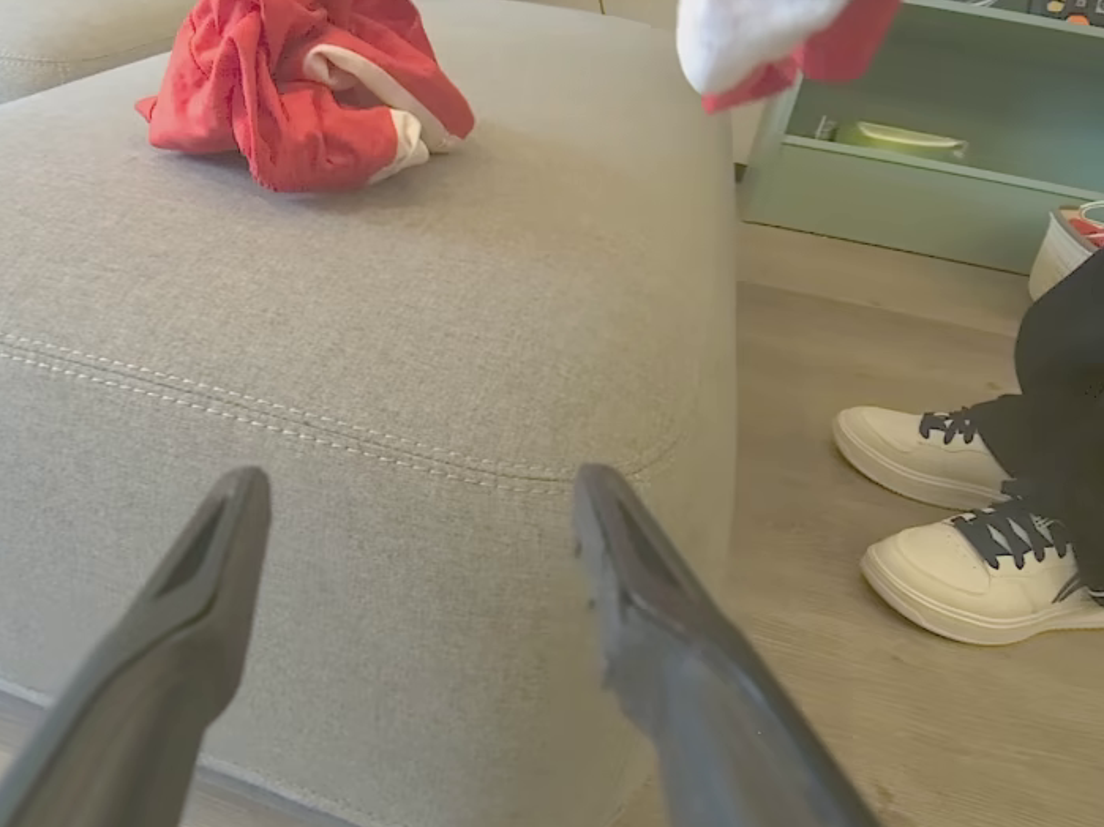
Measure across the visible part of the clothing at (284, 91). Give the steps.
Actual size ≈ 15.2 cm
Opposite edges: (175, 150), (419, 20)
Apparent size = √((419 − 175)² + (150 − 20)²) = 276 px
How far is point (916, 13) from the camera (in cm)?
128.5
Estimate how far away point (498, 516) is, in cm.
29.5
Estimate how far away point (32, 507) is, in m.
0.34
